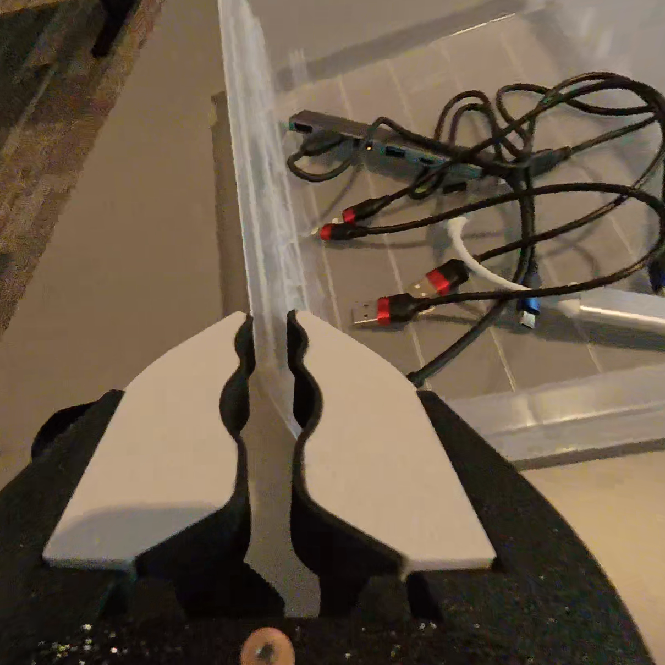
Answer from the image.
(1) For the log: distance between the grey USB hub @ <333, 126> and the beige table @ <116, 229> (cm)?
Solution: About 15.9 cm
(2) I'd like to know the distance between the spot at <258, 173> and the spot at <340, 499>. (Unit: cm)
Solution: About 14.5 cm
(3) Between the spot at <172, 464> and the spot at <120, 547>, how far is it (cm)?
Solution: About 1.6 cm
(4) Is the spot at <172, 464> or is the grey USB hub @ <333, 126> the farther one from the camera?
Solution: The grey USB hub @ <333, 126>
